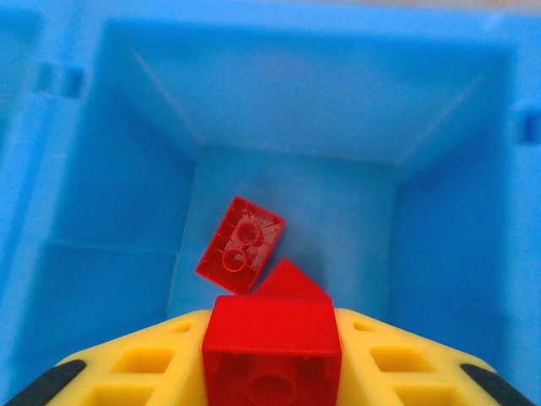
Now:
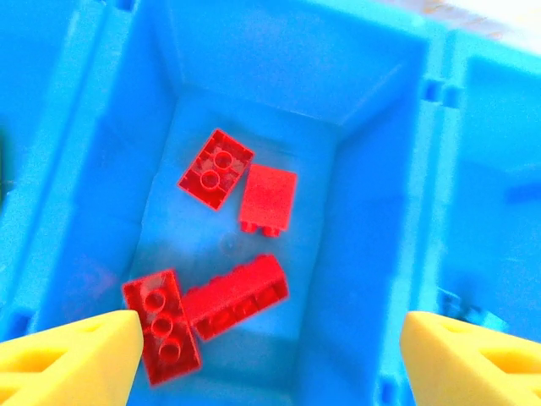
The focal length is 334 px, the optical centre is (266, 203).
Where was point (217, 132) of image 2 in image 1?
[237, 200]
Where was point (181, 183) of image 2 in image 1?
[199, 269]
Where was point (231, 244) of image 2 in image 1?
hidden
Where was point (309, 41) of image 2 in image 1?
[329, 78]
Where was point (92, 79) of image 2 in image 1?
[36, 192]
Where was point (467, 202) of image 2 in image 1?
out of view
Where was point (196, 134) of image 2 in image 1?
[220, 200]
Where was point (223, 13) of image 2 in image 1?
[210, 66]
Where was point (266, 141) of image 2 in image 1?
[304, 197]
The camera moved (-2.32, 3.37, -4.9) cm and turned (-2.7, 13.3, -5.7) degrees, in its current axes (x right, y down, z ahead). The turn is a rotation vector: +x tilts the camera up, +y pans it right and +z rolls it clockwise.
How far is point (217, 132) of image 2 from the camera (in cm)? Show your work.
Same point in image 1: (237, 200)
Lens distortion: small
Without the rotation = (237, 200) rotated by (2.7, -13.3, 5.7) degrees = (157, 177)
Parallax in x = 157 − 217 = -60 px
Pixels from centre = 157 − 266 = -109 px
Depth = (focal length × move right − pixels from centre × move ahead) ÷ parallax = (334 × (-2.32) − (-109) × (-4.9)) ÷ (-60) = (-774.88 − 534.1) ÷ (-60) = -1308.98 ÷ (-60) = 21.8 cm
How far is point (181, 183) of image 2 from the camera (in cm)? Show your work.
Same point in image 1: (199, 269)
Lens distortion: small
Without the rotation = (199, 269) rotated by (2.7, -13.3, 5.7) degrees = (108, 246)
Parallax in x = 108 − 181 = -73 px
Pixels from centre = 108 − 266 = -158 px
Depth = (focal length × move right − pixels from centre × move ahead) ÷ parallax = (334 × (-2.32) − (-158) × (-4.9)) ÷ (-73) = (-774.88 − 774.2) ÷ (-73) = -1549.08 ÷ (-73) = 21.2 cm
